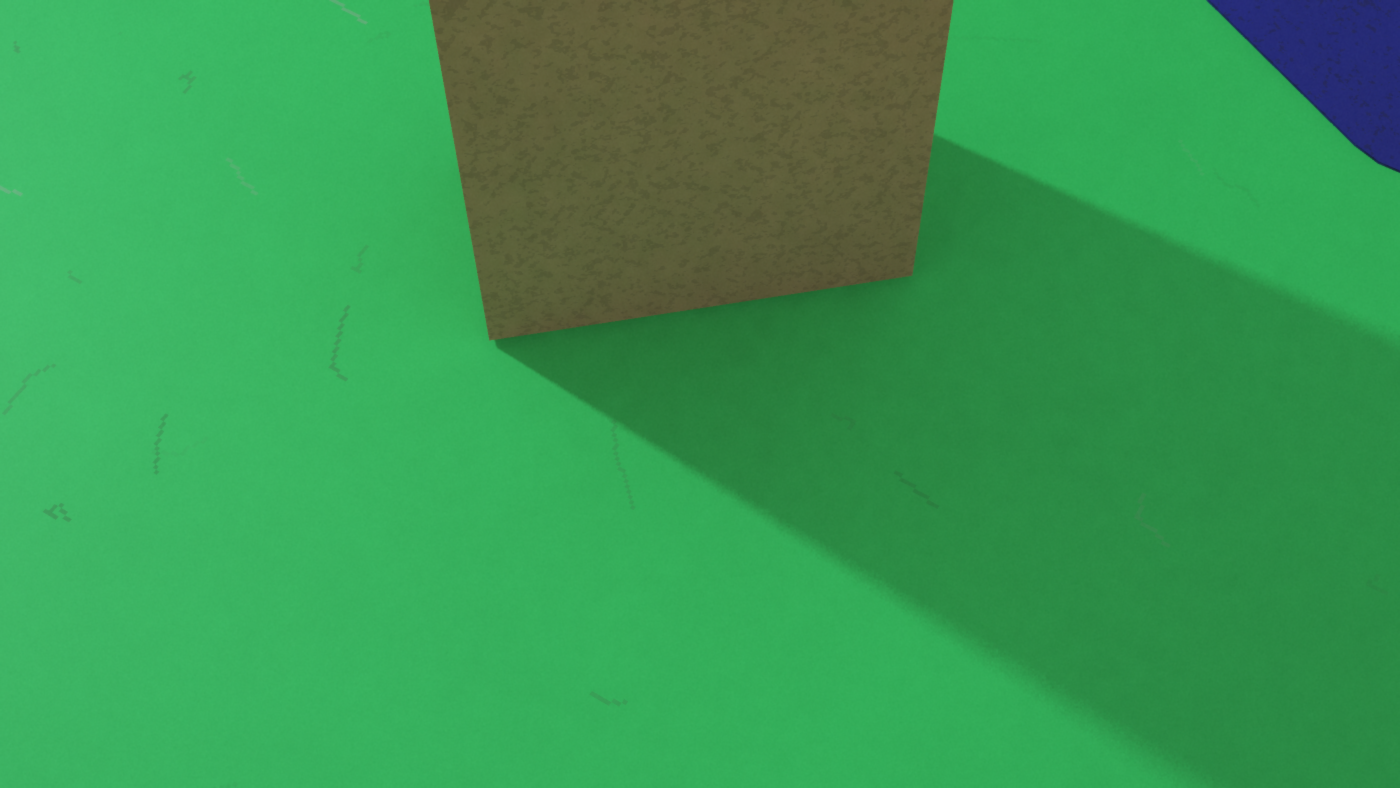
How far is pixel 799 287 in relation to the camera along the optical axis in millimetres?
332

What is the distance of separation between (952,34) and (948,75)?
1.0 cm

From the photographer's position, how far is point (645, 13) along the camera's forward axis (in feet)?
0.880

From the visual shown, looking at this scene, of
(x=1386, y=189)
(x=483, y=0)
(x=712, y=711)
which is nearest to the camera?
(x=483, y=0)

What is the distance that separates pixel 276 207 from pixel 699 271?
0.080 metres

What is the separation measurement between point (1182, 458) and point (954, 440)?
3.7 cm

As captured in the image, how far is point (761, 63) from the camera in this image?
282 millimetres

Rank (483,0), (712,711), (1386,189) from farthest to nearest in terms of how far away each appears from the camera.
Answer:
(1386,189) → (712,711) → (483,0)

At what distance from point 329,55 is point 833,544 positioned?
0.455ft

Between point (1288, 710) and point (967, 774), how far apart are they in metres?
0.051

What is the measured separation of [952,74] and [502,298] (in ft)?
0.330

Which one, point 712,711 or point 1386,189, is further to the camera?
point 1386,189

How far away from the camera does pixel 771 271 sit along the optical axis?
327 millimetres

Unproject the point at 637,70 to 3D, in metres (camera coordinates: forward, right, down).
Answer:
(0.278, -0.009, -0.047)

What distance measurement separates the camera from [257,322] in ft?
1.089

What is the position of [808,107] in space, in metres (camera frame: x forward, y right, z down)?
(0.292, 0.016, -0.043)

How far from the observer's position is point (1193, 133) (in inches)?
13.89

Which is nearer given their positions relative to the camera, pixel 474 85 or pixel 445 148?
pixel 474 85

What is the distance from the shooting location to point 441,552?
1.011ft

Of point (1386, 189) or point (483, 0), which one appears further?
point (1386, 189)

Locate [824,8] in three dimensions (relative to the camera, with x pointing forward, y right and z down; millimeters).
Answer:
(274, 18, -55)

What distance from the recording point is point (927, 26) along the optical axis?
0.281 meters

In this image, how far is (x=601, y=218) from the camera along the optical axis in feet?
1.003
